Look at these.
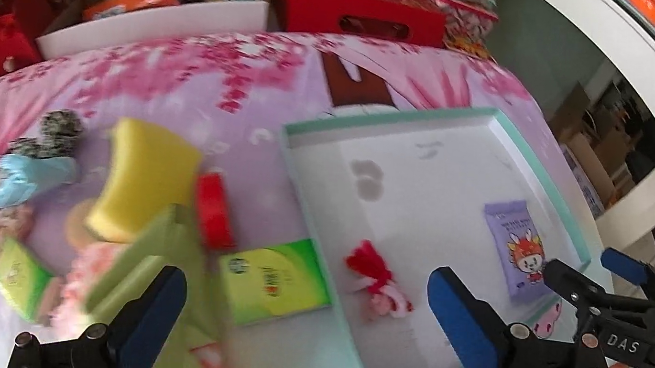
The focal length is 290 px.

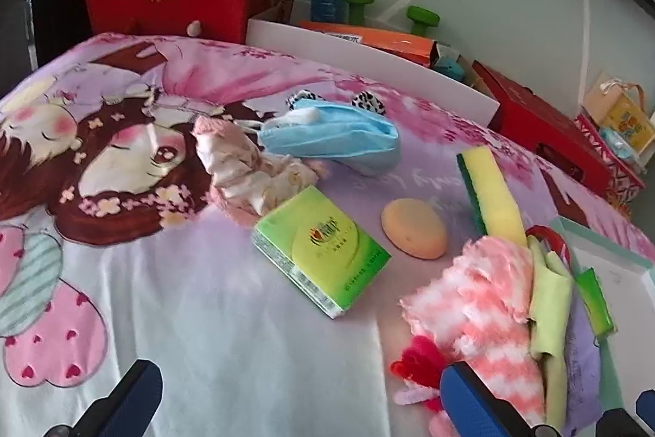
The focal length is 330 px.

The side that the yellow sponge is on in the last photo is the right.
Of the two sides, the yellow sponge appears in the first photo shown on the left.
